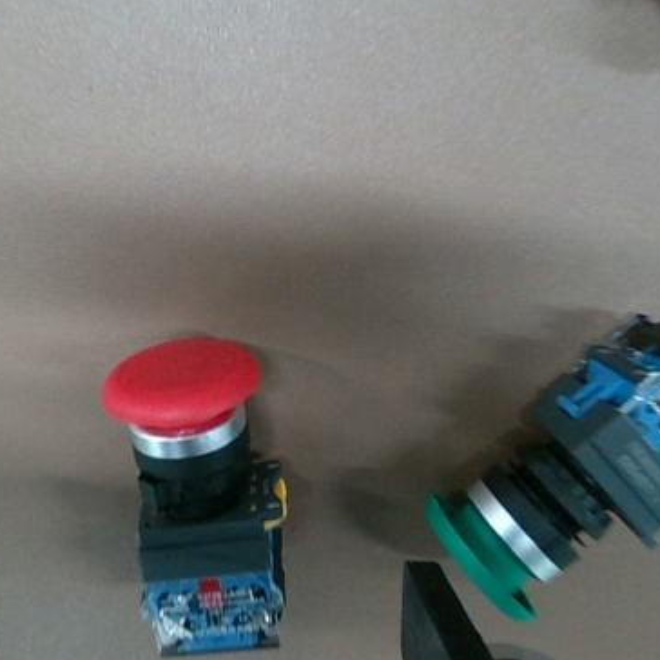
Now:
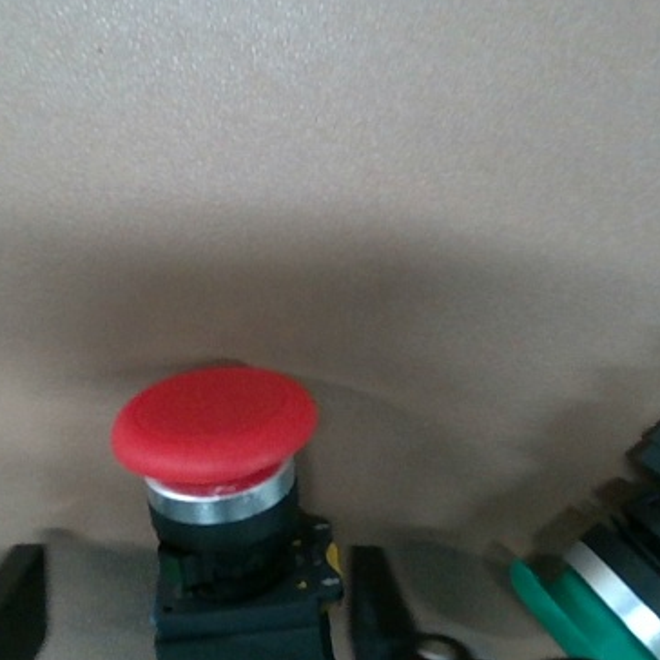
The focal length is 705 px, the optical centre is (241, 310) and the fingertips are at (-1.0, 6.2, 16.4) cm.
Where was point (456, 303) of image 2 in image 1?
[383, 286]
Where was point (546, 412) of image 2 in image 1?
[457, 375]
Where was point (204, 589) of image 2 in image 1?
[174, 509]
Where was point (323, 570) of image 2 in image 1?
[269, 497]
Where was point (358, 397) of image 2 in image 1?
[302, 362]
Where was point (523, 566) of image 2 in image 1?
[433, 498]
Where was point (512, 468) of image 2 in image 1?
[428, 421]
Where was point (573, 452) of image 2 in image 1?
[480, 407]
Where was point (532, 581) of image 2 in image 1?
[438, 510]
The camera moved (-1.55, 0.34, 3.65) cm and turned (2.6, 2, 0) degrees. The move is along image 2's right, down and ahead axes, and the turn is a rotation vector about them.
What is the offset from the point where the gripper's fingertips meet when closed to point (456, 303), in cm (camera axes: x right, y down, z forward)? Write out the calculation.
Match in image 1: (383, 286)
Lens distortion: small
Corrected for the turn = (383, 286) rotated by (-2.6, -2, 0) degrees = (357, 318)
Parallax in x = 357 - 456 = -99 px
Pixels from centre = 357 - 241 = 116 px
Depth = (focal length * move right - pixels from centre * move ahead) / parallax = (705 * (-1.55) - 116 * 3.65) / (-99) = (-1092.75 - 423.4) / (-99) = -1516.15 / (-99) = 15.3 cm
Right of the camera = (x - centre x) * depth / focal length = (456 - 241) * 15.3 / 705 = 4.7 cm
Down from the camera = (y - centre y) * depth / focal length = (303 - 310) * 15.3 / 705 = -0.2 cm
Offset = (right, down, depth) - fingertips = (4.7, -0.2, 15.3) - (-1.0, 6.2, 16.4) = (5.7, -6.4, -1.1) cm
Between the fingers? no
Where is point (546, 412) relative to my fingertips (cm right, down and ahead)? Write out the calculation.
Match in image 1: (457, 375)
Lens distortion: small
Corrected for the turn = (457, 375) rotated by (-2.6, -2, 0) degrees = (431, 407)
Parallax in x = 431 - 546 = -115 px
Pixels from centre = 431 - 241 = 190 px
Depth = (focal length * move right - pixels from centre * move ahead) / parallax = (705 * (-1.55) - 190 * 3.65) / (-115) = (-1092.75 - 693.5) / (-115) = -1786.25 / (-115) = 15.5 cm
Right of the camera = (x - centre x) * depth / focal length = (546 - 241) * 15.5 / 705 = 6.7 cm
Down from the camera = (y - centre y) * depth / focal length = (412 - 310) * 15.5 / 705 = 2.2 cm
Offset = (right, down, depth) - fingertips = (6.7, 2.2, 15.5) - (-1.0, 6.2, 16.4) = (7.7, -4.0, -0.9) cm
Between the fingers? no
